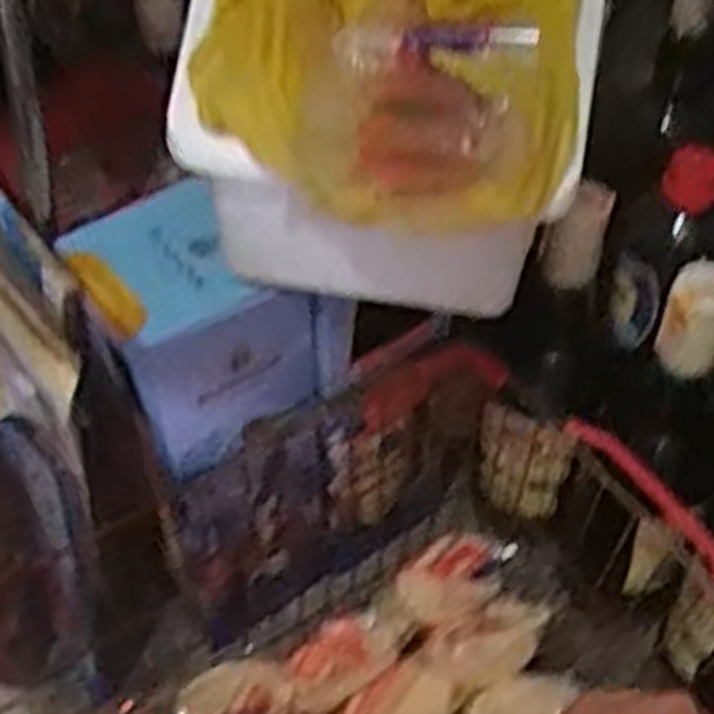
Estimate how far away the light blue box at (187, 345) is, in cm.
64.0
